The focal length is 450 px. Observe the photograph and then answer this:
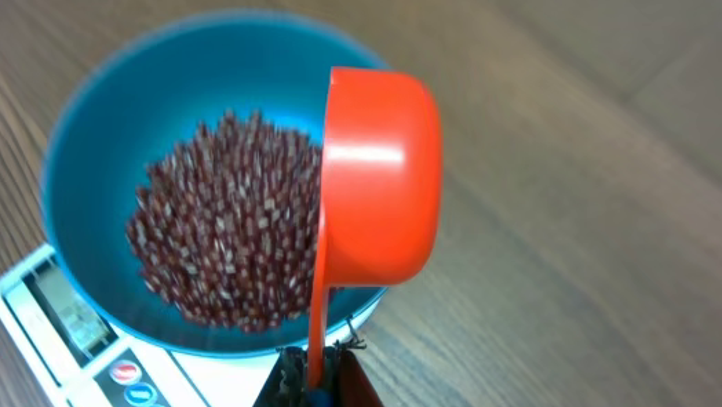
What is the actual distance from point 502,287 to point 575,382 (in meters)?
0.07

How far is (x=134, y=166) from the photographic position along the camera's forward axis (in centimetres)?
23.6

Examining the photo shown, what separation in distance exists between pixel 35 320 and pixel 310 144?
18.4 cm

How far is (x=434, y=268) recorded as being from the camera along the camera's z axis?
0.29 metres

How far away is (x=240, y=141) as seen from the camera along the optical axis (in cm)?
25.9

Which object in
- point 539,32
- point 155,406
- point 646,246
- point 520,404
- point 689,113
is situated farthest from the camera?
point 539,32

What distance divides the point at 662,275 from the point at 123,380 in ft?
1.12

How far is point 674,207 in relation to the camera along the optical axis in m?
0.34

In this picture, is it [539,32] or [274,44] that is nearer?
[274,44]

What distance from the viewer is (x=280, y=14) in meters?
0.37

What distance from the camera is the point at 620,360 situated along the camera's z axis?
0.937 feet

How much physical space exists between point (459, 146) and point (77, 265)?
0.26 meters

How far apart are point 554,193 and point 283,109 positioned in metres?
0.20

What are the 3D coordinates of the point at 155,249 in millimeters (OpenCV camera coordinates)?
(-105, 23, 221)

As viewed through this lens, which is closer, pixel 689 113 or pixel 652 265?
pixel 652 265

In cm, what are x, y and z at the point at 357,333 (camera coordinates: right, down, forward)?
(-0.2, 7.8, 27.0)

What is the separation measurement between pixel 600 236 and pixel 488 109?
0.12m

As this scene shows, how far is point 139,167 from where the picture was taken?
239mm

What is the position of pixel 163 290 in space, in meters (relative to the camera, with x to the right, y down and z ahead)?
(-0.098, 0.043, 0.214)

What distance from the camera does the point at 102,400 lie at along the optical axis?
0.730 ft

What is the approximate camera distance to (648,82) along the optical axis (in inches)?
13.98

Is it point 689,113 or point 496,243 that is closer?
point 496,243

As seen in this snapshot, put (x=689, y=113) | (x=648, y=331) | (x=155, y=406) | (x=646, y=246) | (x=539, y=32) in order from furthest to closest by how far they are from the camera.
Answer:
(x=539, y=32) → (x=689, y=113) → (x=646, y=246) → (x=648, y=331) → (x=155, y=406)
